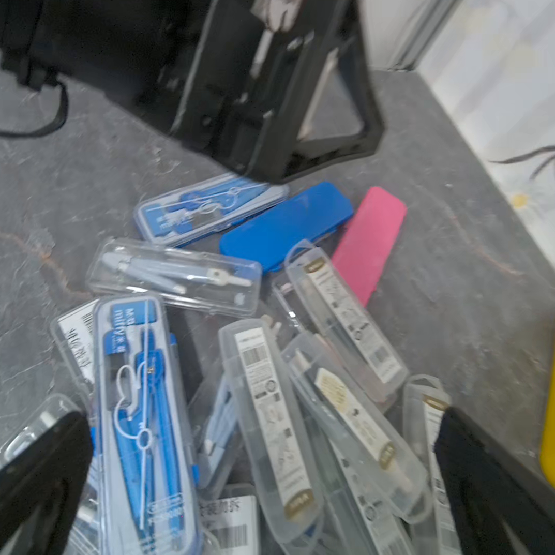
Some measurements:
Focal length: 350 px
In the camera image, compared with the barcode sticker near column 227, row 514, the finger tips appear higher.
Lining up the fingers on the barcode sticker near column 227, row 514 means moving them 21 mm to the left and 174 mm down.
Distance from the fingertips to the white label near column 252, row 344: 172 mm.
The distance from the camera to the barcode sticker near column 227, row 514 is 235 mm.
